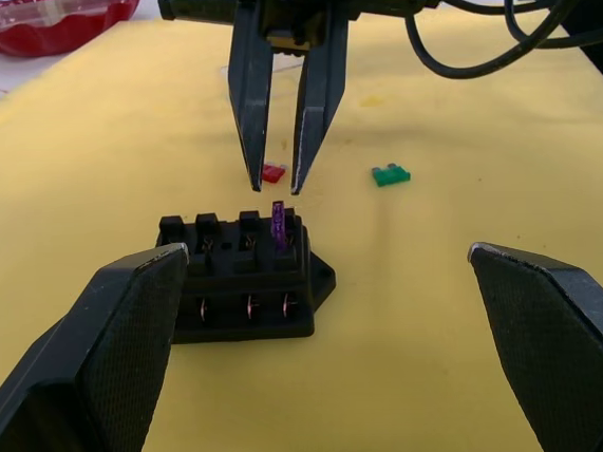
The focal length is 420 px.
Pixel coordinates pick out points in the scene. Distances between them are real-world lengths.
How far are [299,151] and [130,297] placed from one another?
0.356 ft

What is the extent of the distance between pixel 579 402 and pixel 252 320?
0.111m

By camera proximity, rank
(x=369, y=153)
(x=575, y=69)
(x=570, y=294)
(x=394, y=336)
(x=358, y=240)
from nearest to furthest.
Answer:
(x=570, y=294) < (x=394, y=336) < (x=358, y=240) < (x=369, y=153) < (x=575, y=69)

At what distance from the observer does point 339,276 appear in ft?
0.583

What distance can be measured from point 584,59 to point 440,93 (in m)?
0.127

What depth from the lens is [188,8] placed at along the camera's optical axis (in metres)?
0.187

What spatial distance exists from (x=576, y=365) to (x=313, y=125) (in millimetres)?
118

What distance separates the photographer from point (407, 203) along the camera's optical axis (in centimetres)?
21.0

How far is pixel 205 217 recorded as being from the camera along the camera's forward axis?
16.9 cm

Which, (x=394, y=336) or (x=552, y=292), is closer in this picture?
(x=552, y=292)

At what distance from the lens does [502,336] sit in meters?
0.091

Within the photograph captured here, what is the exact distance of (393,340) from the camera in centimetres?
15.1

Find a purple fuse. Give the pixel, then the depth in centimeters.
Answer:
[278,226], 15.8 centimeters

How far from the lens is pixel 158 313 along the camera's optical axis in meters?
0.081

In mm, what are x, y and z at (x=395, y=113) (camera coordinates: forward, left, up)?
(285, -64, 77)

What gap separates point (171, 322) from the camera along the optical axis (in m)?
0.091

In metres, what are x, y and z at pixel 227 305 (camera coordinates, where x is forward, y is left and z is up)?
(0.159, 0.028, -0.030)

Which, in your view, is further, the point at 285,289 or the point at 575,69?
the point at 575,69
